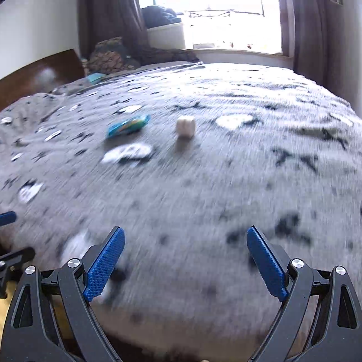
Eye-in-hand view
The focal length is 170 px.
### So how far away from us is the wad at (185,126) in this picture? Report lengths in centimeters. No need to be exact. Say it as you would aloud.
twenty-seven centimetres

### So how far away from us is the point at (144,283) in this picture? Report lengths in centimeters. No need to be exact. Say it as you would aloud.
thirteen centimetres

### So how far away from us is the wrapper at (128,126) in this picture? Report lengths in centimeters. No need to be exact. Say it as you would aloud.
thirty-two centimetres

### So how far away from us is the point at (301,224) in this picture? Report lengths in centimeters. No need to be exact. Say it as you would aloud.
fourteen centimetres

